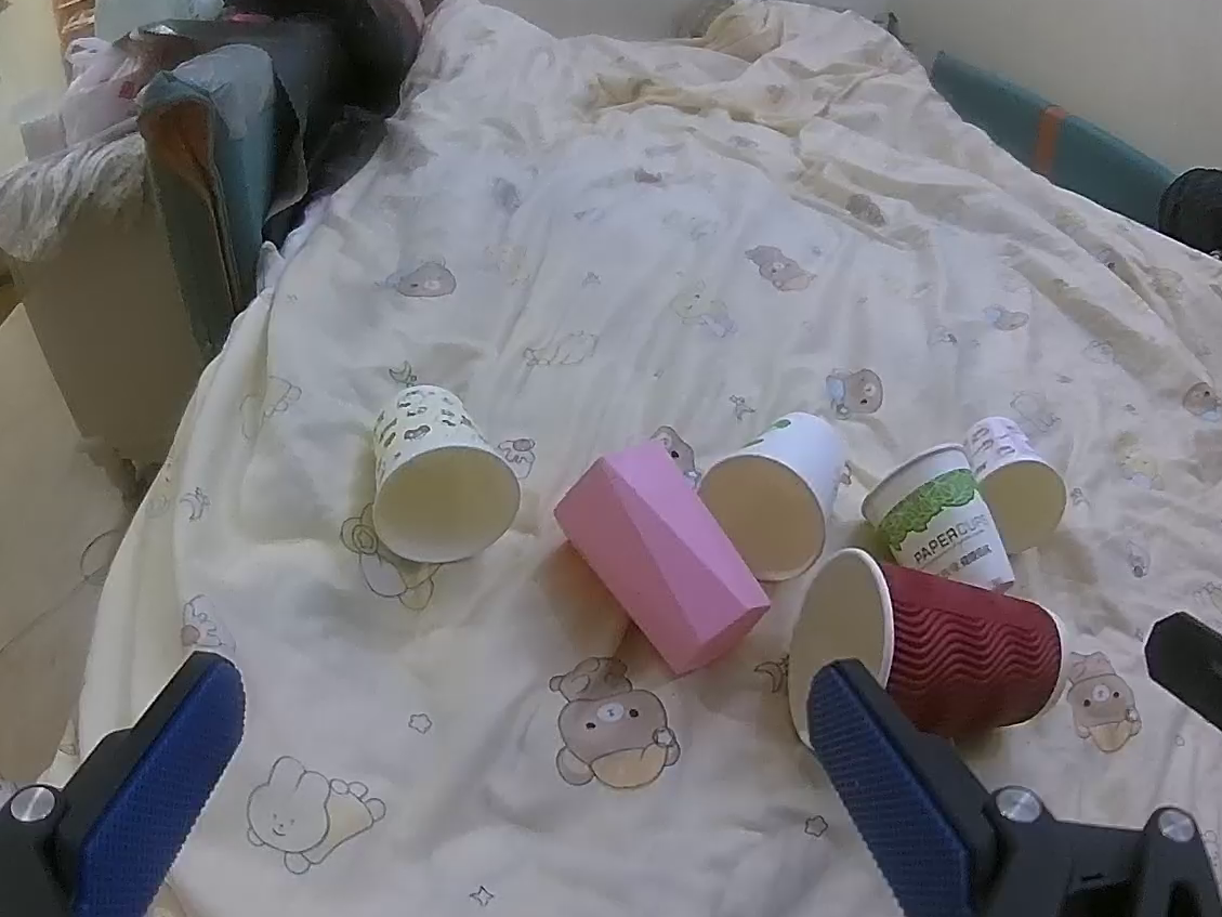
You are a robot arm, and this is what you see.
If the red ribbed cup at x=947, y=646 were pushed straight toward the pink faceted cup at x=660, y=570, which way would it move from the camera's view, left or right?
left
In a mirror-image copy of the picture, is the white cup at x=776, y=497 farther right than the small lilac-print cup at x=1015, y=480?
yes
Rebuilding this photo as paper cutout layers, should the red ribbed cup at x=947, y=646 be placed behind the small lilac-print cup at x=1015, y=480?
no
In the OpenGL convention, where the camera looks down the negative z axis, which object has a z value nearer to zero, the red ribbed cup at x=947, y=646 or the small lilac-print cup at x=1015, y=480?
the red ribbed cup
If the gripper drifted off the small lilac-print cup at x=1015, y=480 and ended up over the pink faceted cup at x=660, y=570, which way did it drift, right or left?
left
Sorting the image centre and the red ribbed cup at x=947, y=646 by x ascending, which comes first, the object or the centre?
the centre
